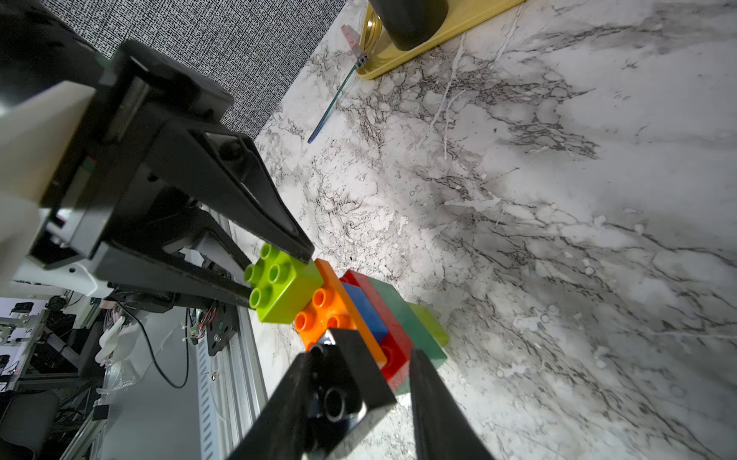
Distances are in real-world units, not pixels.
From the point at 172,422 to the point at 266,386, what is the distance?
24.4 cm

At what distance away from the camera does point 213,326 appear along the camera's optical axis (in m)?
0.411

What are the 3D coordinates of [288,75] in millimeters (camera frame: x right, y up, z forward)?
(-170, 328, 614)

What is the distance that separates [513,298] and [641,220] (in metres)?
0.087

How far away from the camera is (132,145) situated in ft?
0.307

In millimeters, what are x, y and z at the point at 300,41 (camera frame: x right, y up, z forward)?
(-137, 395, 603)

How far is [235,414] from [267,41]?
2.145 feet

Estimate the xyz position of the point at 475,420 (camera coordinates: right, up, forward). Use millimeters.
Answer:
(81, -129, 180)

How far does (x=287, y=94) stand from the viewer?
0.554 meters

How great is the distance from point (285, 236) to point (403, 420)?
7.11 inches

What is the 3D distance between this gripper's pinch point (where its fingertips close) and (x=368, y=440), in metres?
0.174

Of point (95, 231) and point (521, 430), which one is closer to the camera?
point (95, 231)

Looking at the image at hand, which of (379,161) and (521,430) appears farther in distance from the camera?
(379,161)

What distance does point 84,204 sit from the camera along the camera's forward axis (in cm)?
9.9

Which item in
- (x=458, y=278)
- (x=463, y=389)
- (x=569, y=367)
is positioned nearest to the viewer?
(x=569, y=367)

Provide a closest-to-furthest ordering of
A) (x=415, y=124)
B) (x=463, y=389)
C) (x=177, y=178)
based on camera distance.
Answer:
(x=177, y=178) < (x=463, y=389) < (x=415, y=124)

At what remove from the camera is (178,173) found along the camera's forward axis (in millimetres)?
99

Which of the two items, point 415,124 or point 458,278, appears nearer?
point 458,278

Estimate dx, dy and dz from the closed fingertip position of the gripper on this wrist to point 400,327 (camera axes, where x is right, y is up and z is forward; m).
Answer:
(0.025, -0.009, 0.063)

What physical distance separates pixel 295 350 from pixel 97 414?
2.129ft

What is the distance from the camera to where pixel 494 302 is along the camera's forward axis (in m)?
0.196

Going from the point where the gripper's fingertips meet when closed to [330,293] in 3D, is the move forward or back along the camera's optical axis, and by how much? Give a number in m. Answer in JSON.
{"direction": "forward", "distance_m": 0.038}

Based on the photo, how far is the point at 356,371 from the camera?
0.276ft

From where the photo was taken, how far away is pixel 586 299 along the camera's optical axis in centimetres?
16.5

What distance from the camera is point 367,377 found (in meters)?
0.085

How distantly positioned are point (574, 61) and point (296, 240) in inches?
10.40

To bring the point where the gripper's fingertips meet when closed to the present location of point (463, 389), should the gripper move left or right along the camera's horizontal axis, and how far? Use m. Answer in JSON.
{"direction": "right", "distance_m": 0.076}
